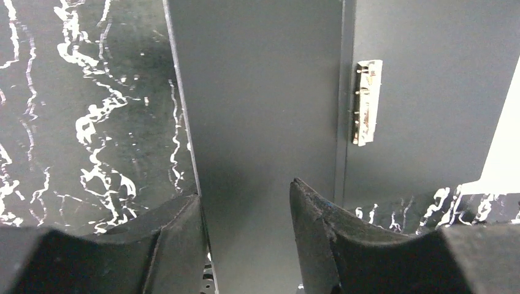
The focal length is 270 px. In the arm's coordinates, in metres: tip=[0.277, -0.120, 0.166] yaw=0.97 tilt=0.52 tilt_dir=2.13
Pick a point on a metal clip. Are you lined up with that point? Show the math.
Metal clip: at (369, 67)
Where the gripper would land: (222, 112)
Error right in the image ≈ 0.164 m
Error up in the image ≈ 0.043 m
Image right, in the arm's axes = (cos(yaw), sin(yaw)) = (cos(0.97), sin(0.97)) = (0.565, 0.825)
Image up, in the arm's axes = (-sin(yaw), cos(yaw)) = (-0.825, 0.565)
Move = error right * image right + error up * image up = 0.164 * (0.565, 0.825) + 0.043 * (-0.825, 0.565) = (0.057, 0.160) m
New position = tip + move = (0.277, -0.120) + (0.057, 0.160) = (0.334, 0.040) m
Length of the move = sqrt(0.057^2 + 0.160^2) = 0.170 m
Lined up (within 0.02 m)? 0.170 >= 0.02, so no
